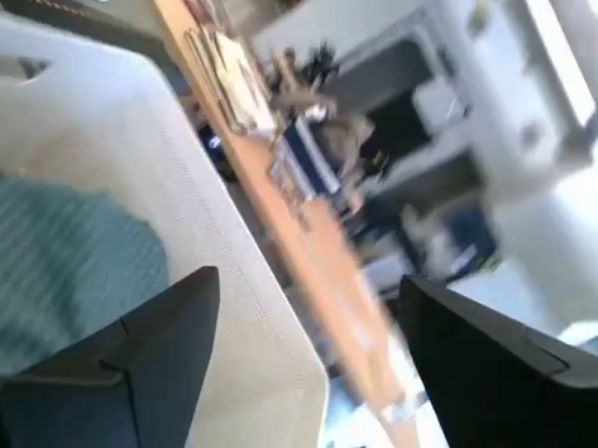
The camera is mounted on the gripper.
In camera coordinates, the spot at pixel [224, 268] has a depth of 0.389 metres.
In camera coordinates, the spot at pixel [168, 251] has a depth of 0.389 metres.
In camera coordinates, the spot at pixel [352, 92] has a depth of 3.405 metres.
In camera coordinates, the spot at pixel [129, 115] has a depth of 0.370 metres.
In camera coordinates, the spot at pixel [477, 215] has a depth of 2.847 metres.
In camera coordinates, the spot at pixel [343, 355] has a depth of 0.984 metres.
